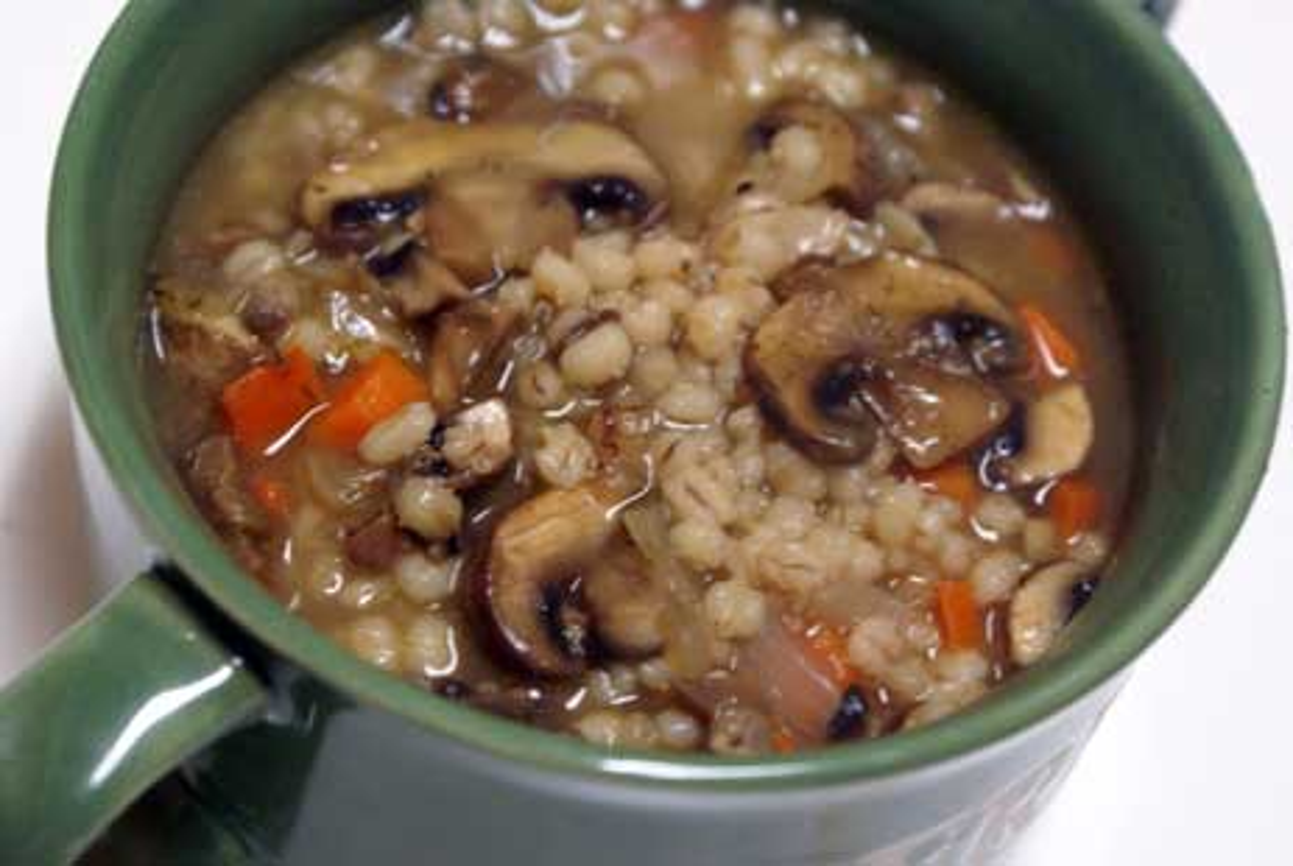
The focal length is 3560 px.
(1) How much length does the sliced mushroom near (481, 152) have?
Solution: 3.5 cm
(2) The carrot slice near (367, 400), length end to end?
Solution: 1.2 cm
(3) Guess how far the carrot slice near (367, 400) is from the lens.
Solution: 33.9 cm
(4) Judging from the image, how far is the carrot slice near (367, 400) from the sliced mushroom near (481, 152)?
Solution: 3.5 cm
